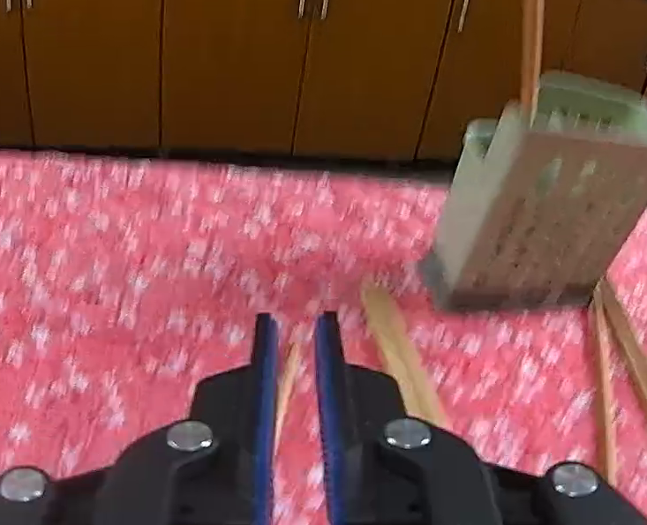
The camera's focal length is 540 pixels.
Estimate the camera's range to pixel (110, 320). Answer: Close to 29.1 cm.
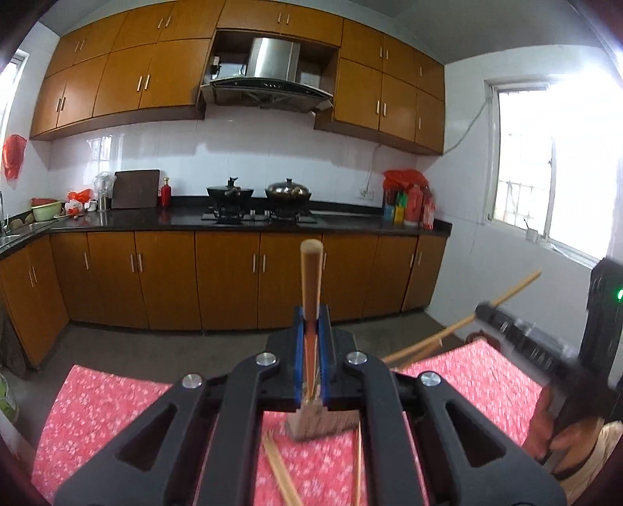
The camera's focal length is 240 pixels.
Estimate the camera's range to pixel (126, 293). Answer: Close to 115.7 cm.
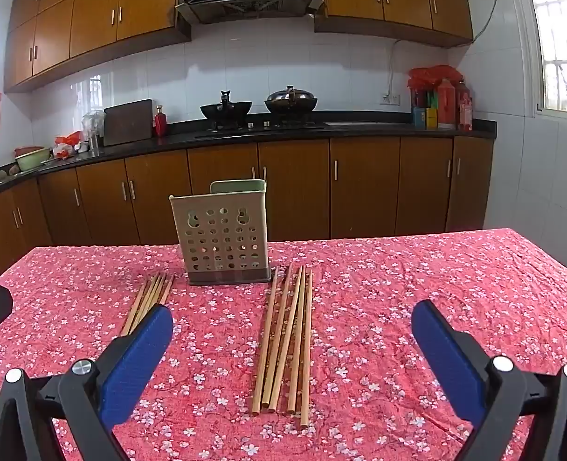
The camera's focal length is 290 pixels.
Estimate the camera's range to pixel (448, 264). Answer: Close to 44.0 cm.
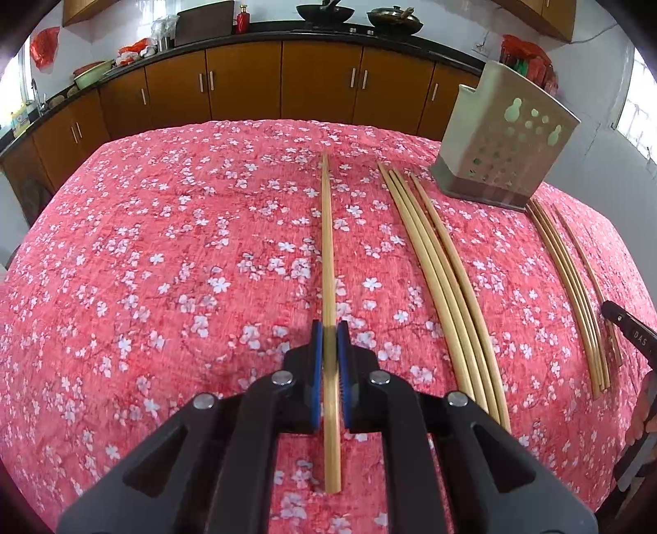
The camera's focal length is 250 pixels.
Estimate the camera's range to pixel (525, 233). Answer: Close to 20.8 cm.
